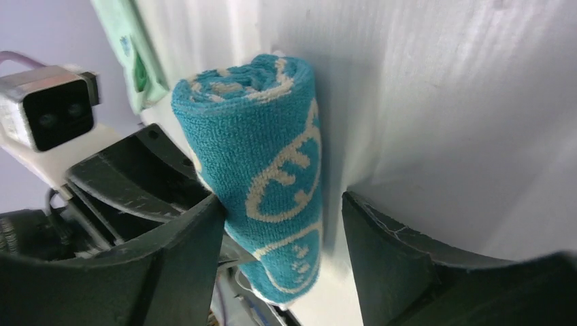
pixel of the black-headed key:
black-headed key not found
the roll at (265,156) offset from gripper (L/R):
0.7 cm left
